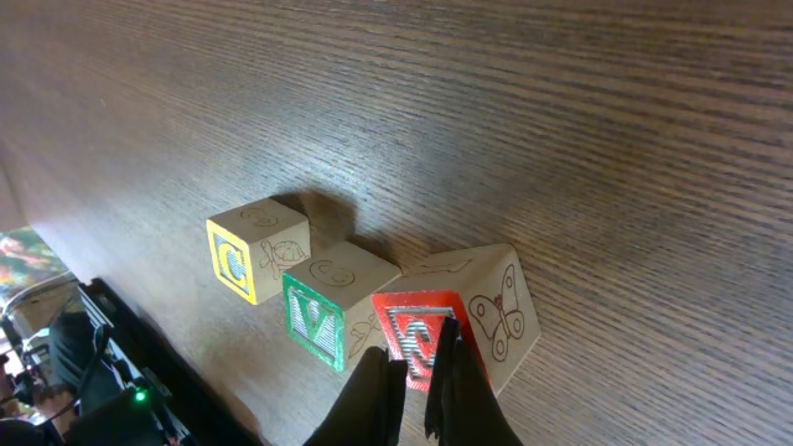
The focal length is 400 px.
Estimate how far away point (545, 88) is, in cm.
9.4
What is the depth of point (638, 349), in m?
0.101
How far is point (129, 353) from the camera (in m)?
0.381
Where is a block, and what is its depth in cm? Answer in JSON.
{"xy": [260, 233], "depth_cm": 15.5}
